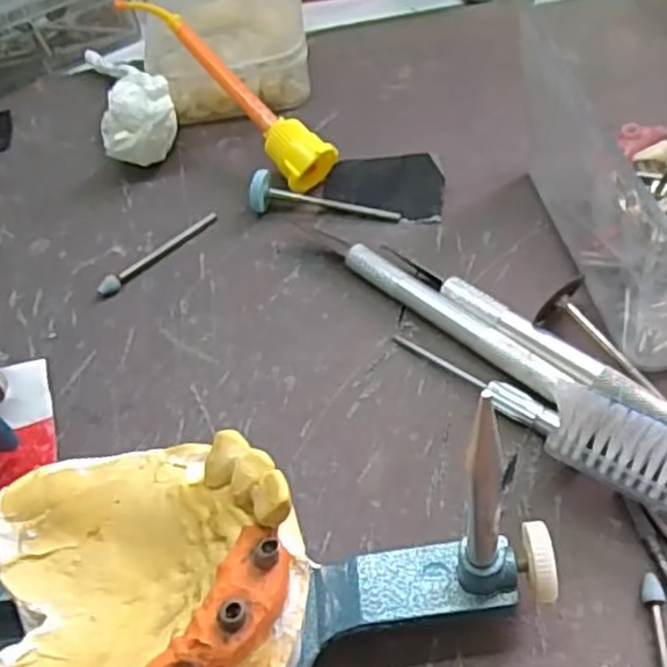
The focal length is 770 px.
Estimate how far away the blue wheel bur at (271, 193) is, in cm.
23.5
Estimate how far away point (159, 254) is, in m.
0.231
